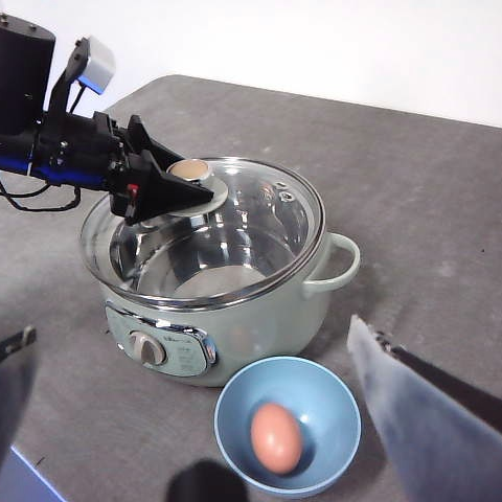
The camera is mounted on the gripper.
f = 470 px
The width of the egg is 4.4 centimeters.
Measured from the camera, the egg is 39.8 centimeters away.
The camera's distance to the steamer comes out to 42.1 centimeters.
The segment joining the egg at pixel (277, 436) and the blue plate at pixel (317, 381) has a length of 6.2 centimeters.
